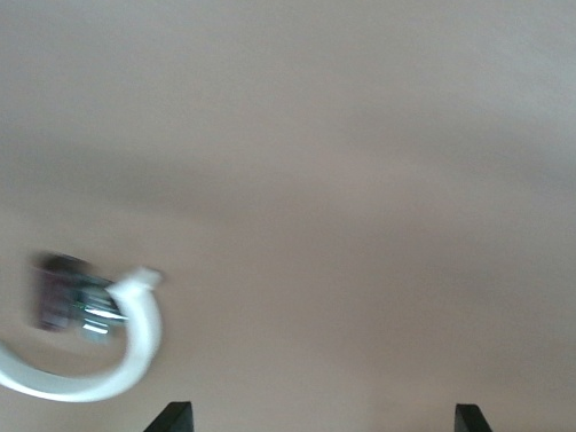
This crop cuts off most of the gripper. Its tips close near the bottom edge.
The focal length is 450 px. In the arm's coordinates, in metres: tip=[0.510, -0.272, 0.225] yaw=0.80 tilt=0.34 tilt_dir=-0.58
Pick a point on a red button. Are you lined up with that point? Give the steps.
Red button: pixel (61, 293)
Where the gripper would land: (319, 223)
Offset right in the image: about -0.215 m
Offset up in the image: about -0.046 m
Image right, in the arm's axes = (cos(yaw), sin(yaw)) = (cos(0.80), sin(0.80)) = (0.697, 0.717)
Image up, in the arm's axes = (-sin(yaw), cos(yaw)) = (-0.717, 0.697)
Move = offset right * image right + offset up * image up = -0.215 * (0.697, 0.717) + (-0.046) * (-0.717, 0.697) = (-0.117, -0.186) m
Target = tip + move = (0.510, -0.272) + (-0.117, -0.186) = (0.393, -0.458) m
Length of the move = sqrt((-0.117)^2 + (-0.186)^2) = 0.220 m
Lined up (within 0.02 m)? 0.220 >= 0.02, so no
